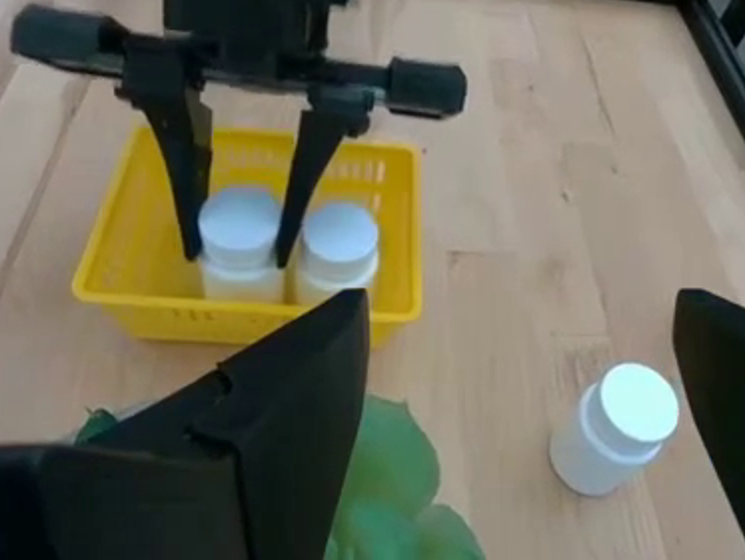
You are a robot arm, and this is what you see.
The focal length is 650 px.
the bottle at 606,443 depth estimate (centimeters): 28.3
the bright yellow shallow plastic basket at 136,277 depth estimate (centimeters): 32.6
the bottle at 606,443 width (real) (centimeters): 3.9
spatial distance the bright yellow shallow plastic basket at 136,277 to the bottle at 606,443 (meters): 0.241
